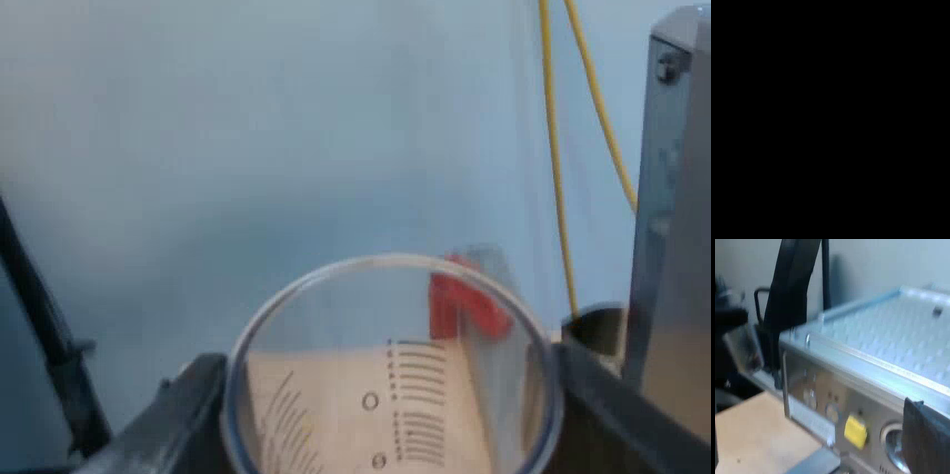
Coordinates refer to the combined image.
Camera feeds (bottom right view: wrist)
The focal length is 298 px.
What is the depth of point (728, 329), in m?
0.378
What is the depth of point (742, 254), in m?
2.150
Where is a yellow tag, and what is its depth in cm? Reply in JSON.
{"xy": [856, 430], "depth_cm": 24.0}
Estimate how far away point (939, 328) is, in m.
0.303
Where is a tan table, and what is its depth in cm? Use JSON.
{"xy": [759, 435], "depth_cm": 64.2}
